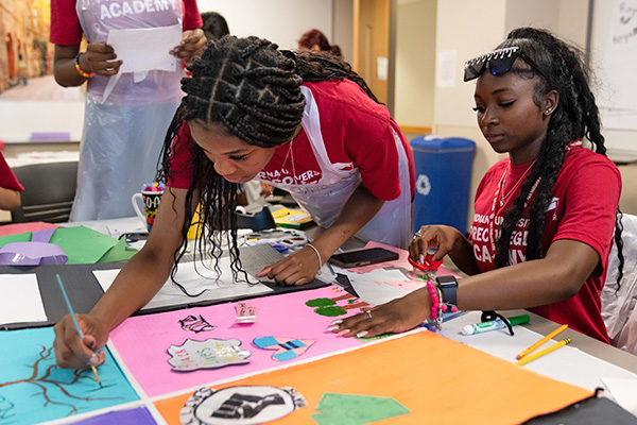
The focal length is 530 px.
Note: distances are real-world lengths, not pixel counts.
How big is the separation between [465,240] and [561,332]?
0.45 metres

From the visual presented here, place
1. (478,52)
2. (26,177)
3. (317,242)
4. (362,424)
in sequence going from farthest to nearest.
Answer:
(478,52)
(26,177)
(317,242)
(362,424)

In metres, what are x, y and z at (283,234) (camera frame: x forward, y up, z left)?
(1.39, -0.06, 0.09)

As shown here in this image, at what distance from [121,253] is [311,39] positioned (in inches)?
116

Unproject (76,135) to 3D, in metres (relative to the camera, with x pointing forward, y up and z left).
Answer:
(3.61, 0.52, 1.63)

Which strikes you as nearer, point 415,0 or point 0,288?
point 0,288

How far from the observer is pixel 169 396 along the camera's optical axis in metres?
0.59

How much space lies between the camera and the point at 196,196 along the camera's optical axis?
1.05m

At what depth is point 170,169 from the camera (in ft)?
3.41

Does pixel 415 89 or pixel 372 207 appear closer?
pixel 372 207

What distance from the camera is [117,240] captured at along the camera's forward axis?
1.23 meters

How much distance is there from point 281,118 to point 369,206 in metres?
0.41

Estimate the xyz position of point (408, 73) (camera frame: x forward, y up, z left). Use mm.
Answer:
(5883, 1525, -988)

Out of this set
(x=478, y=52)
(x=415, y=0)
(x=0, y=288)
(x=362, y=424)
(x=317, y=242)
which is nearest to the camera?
(x=362, y=424)

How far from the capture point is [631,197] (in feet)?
5.99

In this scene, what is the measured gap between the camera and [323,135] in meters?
1.08

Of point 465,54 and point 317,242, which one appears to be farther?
point 465,54

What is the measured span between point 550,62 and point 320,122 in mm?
458

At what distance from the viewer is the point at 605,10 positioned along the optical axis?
302 cm

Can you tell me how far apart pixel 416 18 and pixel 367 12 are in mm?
1341

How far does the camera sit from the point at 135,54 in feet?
5.24

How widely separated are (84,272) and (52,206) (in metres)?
1.08

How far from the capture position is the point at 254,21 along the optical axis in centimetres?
429
